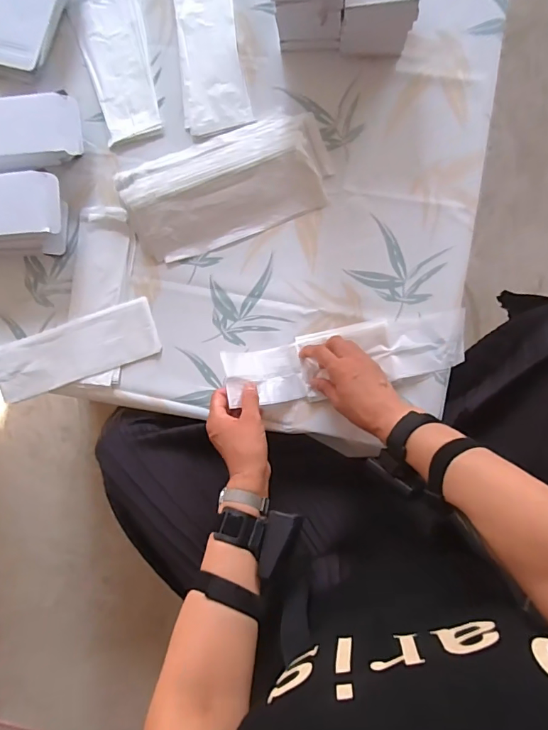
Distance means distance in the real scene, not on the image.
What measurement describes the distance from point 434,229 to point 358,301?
0.146 metres

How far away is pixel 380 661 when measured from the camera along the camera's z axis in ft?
0.924

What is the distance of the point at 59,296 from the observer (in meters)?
0.693

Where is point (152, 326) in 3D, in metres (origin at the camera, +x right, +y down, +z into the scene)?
(-0.179, -0.056, 0.661)

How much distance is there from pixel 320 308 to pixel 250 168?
8.41 inches

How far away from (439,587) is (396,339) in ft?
1.030

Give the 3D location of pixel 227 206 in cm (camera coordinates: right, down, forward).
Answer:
(-6.5, -22.2, 63.4)

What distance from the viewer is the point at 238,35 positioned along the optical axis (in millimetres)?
682

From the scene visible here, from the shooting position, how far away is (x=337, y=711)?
0.252 metres

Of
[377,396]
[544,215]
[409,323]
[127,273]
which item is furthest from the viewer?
[544,215]

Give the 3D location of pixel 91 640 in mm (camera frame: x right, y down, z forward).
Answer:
(-463, 705, 1112)

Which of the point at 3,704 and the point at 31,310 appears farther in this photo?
the point at 3,704

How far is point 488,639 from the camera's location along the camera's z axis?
0.276m

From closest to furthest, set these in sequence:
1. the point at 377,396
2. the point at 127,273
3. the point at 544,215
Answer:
the point at 377,396
the point at 127,273
the point at 544,215

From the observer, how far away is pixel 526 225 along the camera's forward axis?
111.9 cm

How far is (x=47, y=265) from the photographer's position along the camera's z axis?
695 mm

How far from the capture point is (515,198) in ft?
3.704

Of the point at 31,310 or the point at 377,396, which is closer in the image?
the point at 377,396

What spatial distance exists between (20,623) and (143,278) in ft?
3.610

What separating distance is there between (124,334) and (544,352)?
56.4cm

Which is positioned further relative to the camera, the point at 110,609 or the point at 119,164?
the point at 110,609

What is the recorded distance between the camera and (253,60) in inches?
26.62

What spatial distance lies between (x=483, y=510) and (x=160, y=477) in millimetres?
405
